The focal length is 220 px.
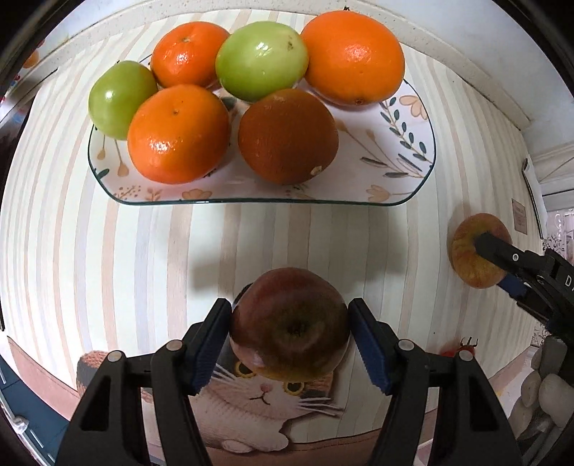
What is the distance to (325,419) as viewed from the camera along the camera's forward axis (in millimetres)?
145

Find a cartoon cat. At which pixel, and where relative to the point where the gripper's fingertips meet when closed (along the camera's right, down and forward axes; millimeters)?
(266, 398), offset (-17, 85, 9)

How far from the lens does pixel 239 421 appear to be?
135 millimetres

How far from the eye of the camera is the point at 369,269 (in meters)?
0.15

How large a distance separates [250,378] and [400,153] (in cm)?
20.9

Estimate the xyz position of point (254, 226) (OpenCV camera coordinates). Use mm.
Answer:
(-23, -11, 146)

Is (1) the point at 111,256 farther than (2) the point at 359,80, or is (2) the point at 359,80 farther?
(1) the point at 111,256

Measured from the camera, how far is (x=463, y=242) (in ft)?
0.41

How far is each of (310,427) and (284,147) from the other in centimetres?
21.3

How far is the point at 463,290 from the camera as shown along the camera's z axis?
170 mm

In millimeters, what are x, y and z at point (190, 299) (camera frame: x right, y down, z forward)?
(-67, 39, 138)

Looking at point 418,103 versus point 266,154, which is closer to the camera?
point 266,154

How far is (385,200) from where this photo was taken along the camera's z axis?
13.1cm

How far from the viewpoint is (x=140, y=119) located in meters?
0.08

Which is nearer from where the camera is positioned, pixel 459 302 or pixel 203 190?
pixel 203 190

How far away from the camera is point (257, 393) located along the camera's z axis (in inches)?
5.48

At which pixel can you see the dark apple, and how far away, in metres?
(289, 324), 0.090 metres

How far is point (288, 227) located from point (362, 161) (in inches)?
2.94

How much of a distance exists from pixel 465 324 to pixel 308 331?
0.21 meters

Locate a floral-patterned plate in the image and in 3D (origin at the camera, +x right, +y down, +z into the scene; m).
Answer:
(405,143), at (0.097, -0.083, 0.150)

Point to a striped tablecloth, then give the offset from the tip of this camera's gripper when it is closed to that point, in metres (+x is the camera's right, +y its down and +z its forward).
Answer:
[287, 233], offset (0.000, -0.042, 0.018)
